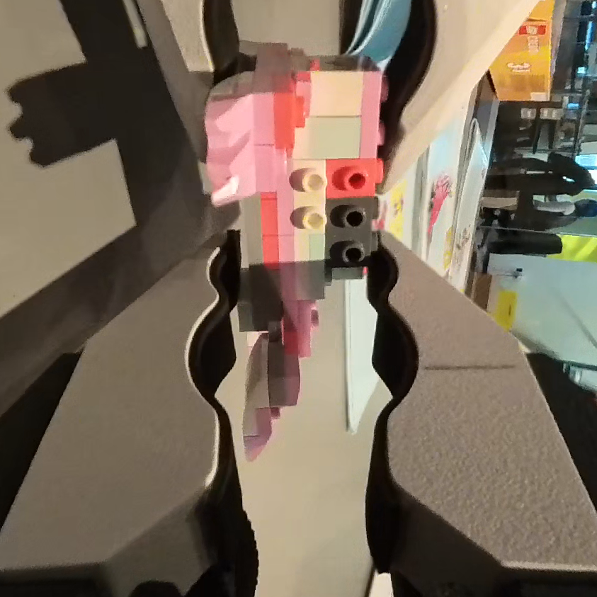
> Need depth of the surface at x=322, y=345 from the camera. Roughly is fine. Don't use digits.
Ten inches
> Let me know the depth of the surface at x=289, y=104. Roughly is fine. Don't use digits.
Four inches
> The surface at x=83, y=151 — depth? Roughly is fine. Don't use digits.
Five inches
> Compared to the surface at x=542, y=552, how much farther from the lens is the surface at x=314, y=345? Roughly is fine. Don't use digits.
Seven inches
> Could you work out the distance between the surface at x=542, y=552 and the surface at x=322, y=345? Roughly is fine. Don't use digits.
Eight inches
